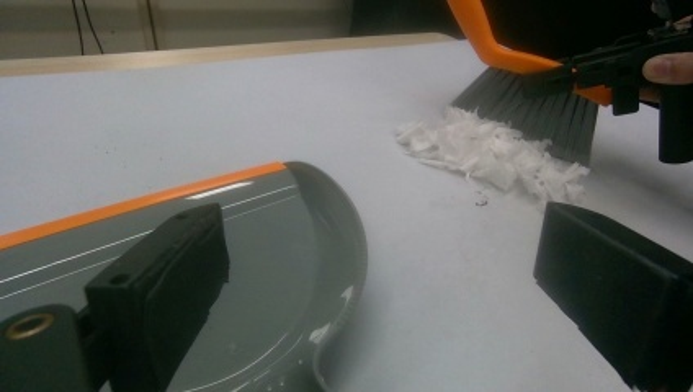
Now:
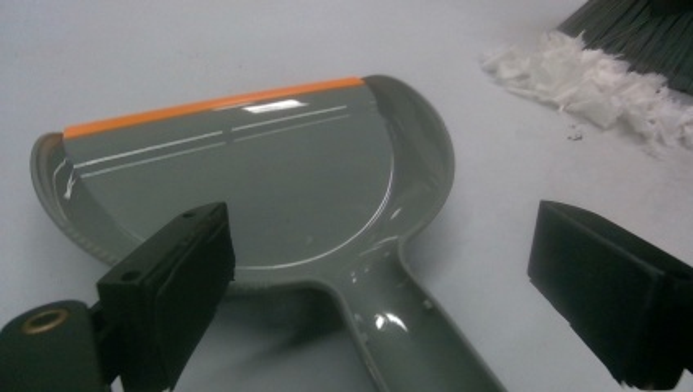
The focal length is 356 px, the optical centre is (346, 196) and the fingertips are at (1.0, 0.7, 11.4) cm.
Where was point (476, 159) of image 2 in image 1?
[394, 235]
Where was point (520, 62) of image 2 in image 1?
[429, 136]
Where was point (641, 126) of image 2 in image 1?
[533, 188]
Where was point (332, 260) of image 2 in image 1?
[251, 374]
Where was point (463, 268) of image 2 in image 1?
[386, 354]
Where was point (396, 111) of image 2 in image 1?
[315, 196]
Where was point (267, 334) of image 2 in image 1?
out of view
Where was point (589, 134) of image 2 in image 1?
[492, 198]
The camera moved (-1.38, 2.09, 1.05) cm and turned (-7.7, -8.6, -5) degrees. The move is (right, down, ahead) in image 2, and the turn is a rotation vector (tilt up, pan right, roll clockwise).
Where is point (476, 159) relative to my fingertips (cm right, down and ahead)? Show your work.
In image 1: (394, 235)
Lens distortion: small
With the camera's turn undone = (394, 235) rotated by (7.7, 8.6, 5) degrees = (448, 194)
Disparity in y = 194 - 159 = 35 px
Pixels from centre = 194 - 196 = -2 px
Depth = (focal length * move down - pixels from centre * move ahead) / disparity = (356 * 2.09 - (-2) * 1.05) / 35 = (744.04 - (-2.1)) / 35 = 746.14 / 35 = 21.3 cm
Right of the camera = (x - centre x) * depth / focal length = (476 - 346) * 21.3 / 356 = 7.8 cm
Down from the camera = (y - centre y) * depth / focal length = (159 - 196) * 21.3 / 356 = -2.2 cm
From the fingertips = (right, down, depth) - fingertips = (7.8, -2.2, 21.3) - (1.0, 0.7, 11.4) = (6.8, -2.9, 9.9) cm
Between the fingers? no
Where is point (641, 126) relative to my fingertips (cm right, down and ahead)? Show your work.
In image 1: (533, 188)
Lens distortion: small
With the camera's turn undone = (533, 188) rotated by (7.7, 8.6, 5) degrees = (612, 157)
Disparity in y = 157 - 126 = 31 px
Pixels from centre = 157 - 196 = -39 px
Depth = (focal length * move down - pixels from centre * move ahead) / disparity = (356 * 2.09 - (-39) * 1.05) / 31 = (744.04 - (-40.95)) / 31 = 784.99 / 31 = 25.3 cm
Right of the camera ≈ 21.2 cm
Down from the camera ≈ -5.0 cm
From the fingertips = (right, down, depth) - fingertips = (21.2, -5.0, 25.3) - (1.0, 0.7, 11.4) = (20.2, -5.7, 13.9) cm
Between the fingers? no
